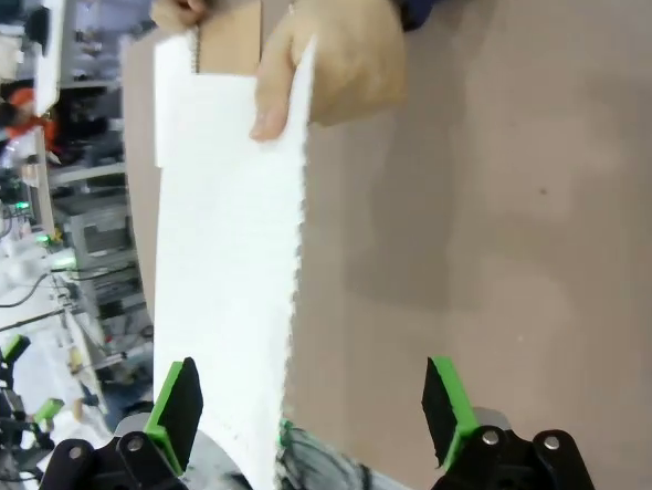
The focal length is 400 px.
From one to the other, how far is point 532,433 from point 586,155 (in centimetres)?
22.6

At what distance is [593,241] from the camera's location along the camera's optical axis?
0.231m

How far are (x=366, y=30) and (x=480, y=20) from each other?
119 mm

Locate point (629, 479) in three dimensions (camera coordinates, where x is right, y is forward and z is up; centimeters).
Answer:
(25.2, 21.9, -19.0)

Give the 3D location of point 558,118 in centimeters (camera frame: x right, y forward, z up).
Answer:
(15.7, 23.1, 8.6)

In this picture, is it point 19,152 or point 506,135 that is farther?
point 19,152

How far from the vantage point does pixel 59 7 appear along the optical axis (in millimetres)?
1161

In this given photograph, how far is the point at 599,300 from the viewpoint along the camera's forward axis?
0.765 ft

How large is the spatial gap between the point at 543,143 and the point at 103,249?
2.405m

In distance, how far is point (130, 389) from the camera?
2644mm

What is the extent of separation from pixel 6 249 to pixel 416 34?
2470 mm

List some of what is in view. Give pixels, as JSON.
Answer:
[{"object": "paper", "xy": [225, 257]}]

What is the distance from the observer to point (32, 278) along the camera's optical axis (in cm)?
188.2

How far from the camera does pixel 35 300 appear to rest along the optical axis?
87.34 inches

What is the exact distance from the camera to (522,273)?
0.895 ft

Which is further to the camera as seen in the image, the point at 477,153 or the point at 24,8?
the point at 24,8

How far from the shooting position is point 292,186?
0.190m

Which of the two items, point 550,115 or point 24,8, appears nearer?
point 550,115
